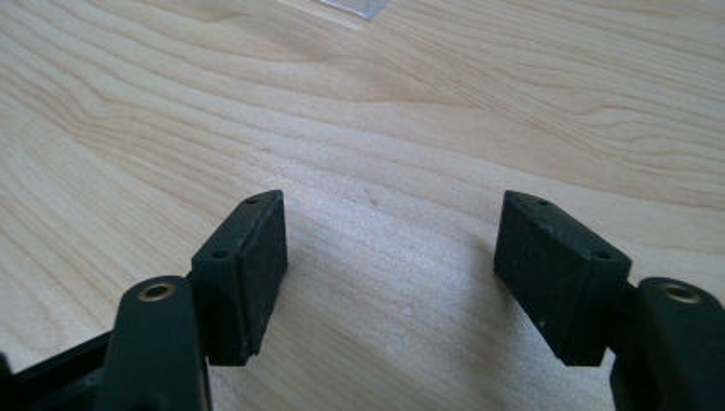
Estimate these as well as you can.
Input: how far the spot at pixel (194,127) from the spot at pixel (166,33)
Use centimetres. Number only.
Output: 5.7
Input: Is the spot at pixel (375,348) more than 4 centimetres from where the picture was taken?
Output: yes
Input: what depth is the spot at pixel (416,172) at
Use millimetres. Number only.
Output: 121
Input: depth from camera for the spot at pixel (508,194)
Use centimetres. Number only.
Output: 8.7
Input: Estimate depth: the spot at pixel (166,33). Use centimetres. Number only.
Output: 15.5
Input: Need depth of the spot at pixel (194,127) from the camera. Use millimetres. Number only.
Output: 130
